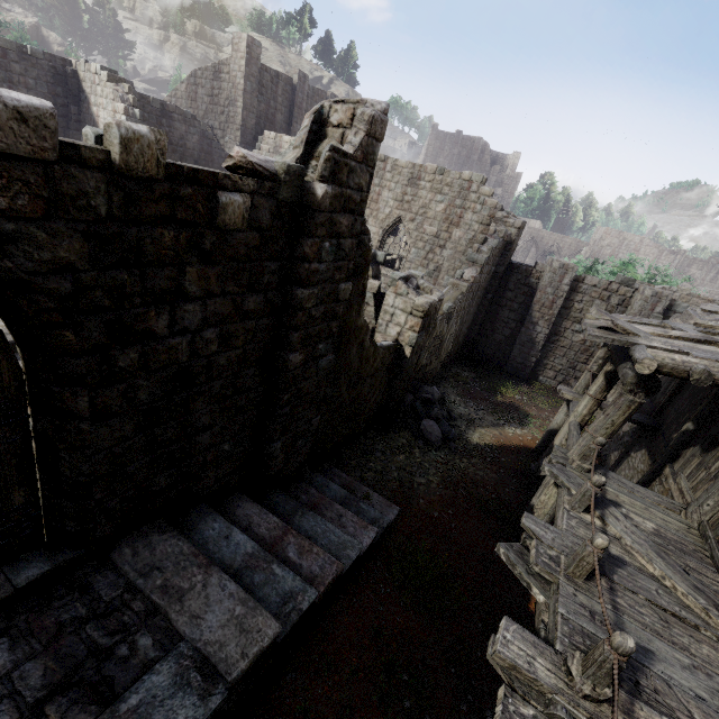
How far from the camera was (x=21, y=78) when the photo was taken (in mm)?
15617

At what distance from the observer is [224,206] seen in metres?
3.90

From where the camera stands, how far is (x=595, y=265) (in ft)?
100

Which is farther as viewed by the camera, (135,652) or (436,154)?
(436,154)

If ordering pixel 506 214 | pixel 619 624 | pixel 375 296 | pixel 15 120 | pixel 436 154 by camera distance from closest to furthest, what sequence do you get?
pixel 15 120, pixel 619 624, pixel 375 296, pixel 506 214, pixel 436 154

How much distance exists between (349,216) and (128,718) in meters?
6.34

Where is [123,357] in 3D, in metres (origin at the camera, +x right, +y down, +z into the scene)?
(-2.48, -0.02, 3.78)

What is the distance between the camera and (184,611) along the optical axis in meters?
4.26

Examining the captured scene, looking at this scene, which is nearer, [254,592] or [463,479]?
[254,592]

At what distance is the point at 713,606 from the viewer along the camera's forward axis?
4918mm

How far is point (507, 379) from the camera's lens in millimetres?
19359

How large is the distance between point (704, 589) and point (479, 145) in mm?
83031

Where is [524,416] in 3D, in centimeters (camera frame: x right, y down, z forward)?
(707, 244, 1545)

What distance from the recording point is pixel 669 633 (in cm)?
457

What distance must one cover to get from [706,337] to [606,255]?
62675 mm

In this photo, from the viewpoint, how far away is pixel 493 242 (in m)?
16.2

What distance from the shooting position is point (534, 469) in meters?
11.1

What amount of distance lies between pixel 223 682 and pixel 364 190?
21.3 ft

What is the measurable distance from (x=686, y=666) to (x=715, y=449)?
502cm

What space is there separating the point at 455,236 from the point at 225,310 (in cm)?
1666

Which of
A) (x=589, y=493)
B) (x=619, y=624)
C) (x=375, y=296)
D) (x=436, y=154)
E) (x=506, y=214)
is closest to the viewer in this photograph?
(x=619, y=624)

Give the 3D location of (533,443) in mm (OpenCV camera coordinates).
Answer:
(6488, 3128, 13438)
